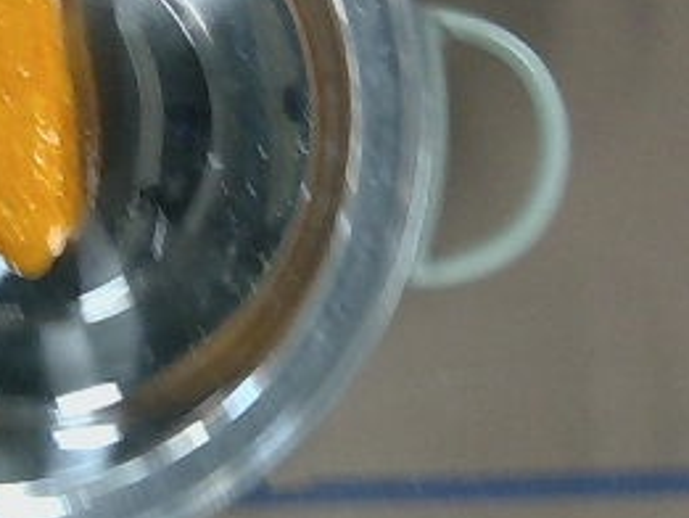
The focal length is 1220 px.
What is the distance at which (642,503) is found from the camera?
459 millimetres

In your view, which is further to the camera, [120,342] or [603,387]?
[603,387]

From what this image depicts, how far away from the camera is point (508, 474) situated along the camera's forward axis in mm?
455

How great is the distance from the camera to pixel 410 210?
0.31 metres

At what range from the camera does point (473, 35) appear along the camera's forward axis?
32.0 centimetres

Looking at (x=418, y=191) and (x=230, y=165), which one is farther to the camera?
(x=230, y=165)

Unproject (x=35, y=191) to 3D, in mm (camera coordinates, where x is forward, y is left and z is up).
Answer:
(353, 91, 20)

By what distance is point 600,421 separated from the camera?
1.490 ft

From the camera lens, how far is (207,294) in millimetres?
400

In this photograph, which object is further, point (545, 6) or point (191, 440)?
point (545, 6)

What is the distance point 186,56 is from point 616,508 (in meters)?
0.22

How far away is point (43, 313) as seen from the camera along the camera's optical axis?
39.9 centimetres

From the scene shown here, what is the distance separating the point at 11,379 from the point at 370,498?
14.0 centimetres

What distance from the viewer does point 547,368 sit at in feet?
1.48

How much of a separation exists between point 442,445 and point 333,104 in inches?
6.74

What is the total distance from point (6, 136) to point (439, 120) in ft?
0.41

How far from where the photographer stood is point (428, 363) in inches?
17.65

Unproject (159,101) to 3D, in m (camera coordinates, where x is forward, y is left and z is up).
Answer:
(0.399, 0.061, 0.052)

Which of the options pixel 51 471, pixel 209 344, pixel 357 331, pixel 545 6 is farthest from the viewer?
pixel 545 6

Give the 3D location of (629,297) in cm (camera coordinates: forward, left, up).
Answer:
(44.9, -9.9, -1.3)

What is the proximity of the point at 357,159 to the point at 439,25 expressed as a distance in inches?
1.60

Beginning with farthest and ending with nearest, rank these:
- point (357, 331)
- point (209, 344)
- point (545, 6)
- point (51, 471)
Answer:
point (545, 6) → point (209, 344) → point (51, 471) → point (357, 331)

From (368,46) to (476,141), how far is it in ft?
0.45
